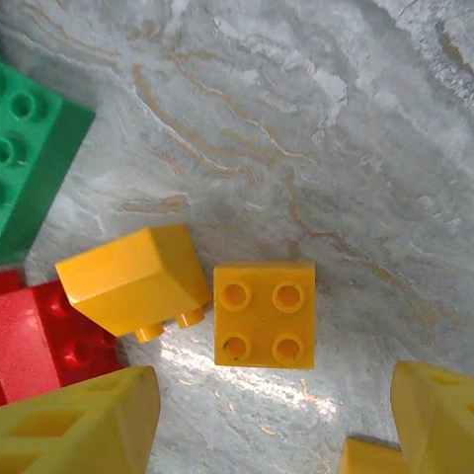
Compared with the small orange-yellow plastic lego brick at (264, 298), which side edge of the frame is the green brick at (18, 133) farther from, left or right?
right
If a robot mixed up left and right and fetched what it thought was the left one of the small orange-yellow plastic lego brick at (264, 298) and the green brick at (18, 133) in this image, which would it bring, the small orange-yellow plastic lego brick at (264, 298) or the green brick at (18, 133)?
the small orange-yellow plastic lego brick
